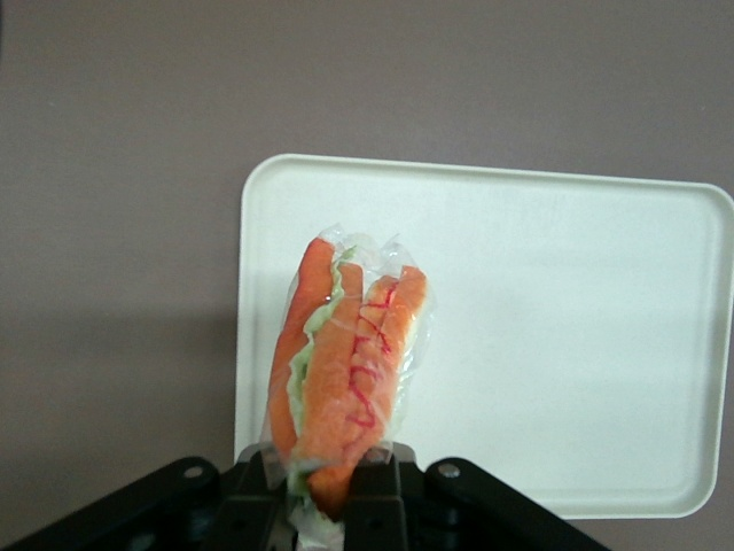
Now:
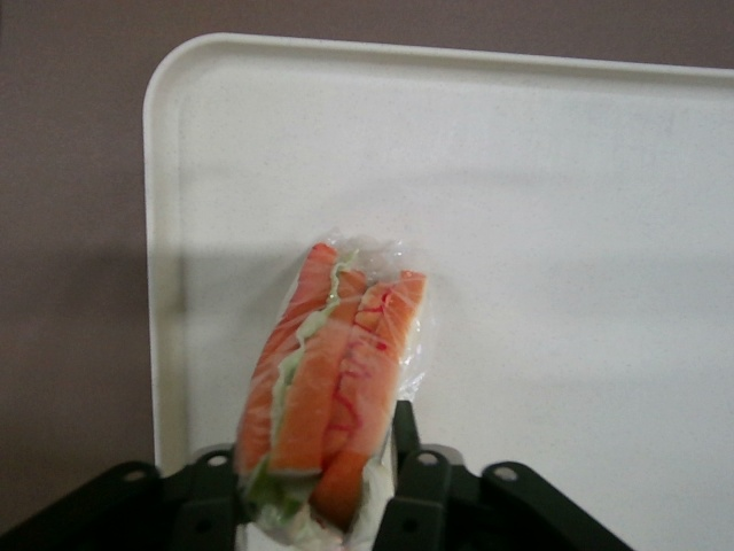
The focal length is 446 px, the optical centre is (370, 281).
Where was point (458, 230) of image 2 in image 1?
[428, 267]
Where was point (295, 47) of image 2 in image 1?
[331, 162]
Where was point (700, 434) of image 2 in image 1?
[590, 400]
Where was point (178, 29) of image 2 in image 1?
[263, 151]
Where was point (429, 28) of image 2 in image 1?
[409, 149]
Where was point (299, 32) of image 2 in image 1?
[333, 152]
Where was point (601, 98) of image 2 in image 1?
[512, 189]
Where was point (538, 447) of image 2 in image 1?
[484, 408]
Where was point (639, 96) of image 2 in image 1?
[534, 188]
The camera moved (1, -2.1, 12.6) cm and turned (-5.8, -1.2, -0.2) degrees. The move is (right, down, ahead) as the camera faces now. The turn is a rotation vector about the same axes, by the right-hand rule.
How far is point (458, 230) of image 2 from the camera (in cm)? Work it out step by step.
In image 1: (428, 267)
Lens distortion: small
Corrected for the turn = (428, 267) rotated by (5.8, 1.2, 0.2) degrees = (438, 222)
Disparity in x = 438 − 458 = -20 px
Pixels from centre = 438 − 370 = 68 px
Depth = (focal length × move right − pixels from centre × move ahead) / disparity = (446 × 1 − 68 × 12.6) / (-20) = (446 − 856.8) / (-20) = -410.8 / (-20) = 20.5 cm
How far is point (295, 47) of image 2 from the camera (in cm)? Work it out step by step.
In image 1: (331, 162)
Lens distortion: small
Corrected for the turn = (331, 162) rotated by (5.8, 1.2, 0.2) degrees = (340, 112)
Disparity in y = 112 − 47 = 65 px
Pixels from centre = 112 − 281 = -169 px
Depth = (focal length × move down − pixels from centre × move ahead) / disparity = (446 × (-2.1) − (-169) × 12.6) / 65 = (-936.6 − (-2129.4)) / 65 = 1192.8 / 65 = 18.4 cm
